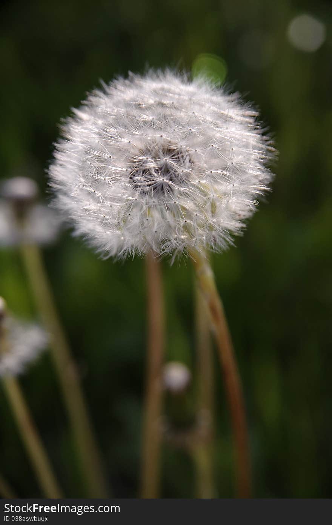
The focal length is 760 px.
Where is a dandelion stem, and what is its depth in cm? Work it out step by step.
Pixel: (65, 374)
Endpoints: (29, 246), (101, 496)
Size in pixels = √((101 − 29)² + (496 − 246)²) = 260 px
Physical size ≈ 6.5 cm
Depth = focal length × physical size / size in pixels = 760 × 6.5 / 260 = 19.0 cm
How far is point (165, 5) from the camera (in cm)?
27.2
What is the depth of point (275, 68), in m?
0.246
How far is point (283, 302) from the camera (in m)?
0.216
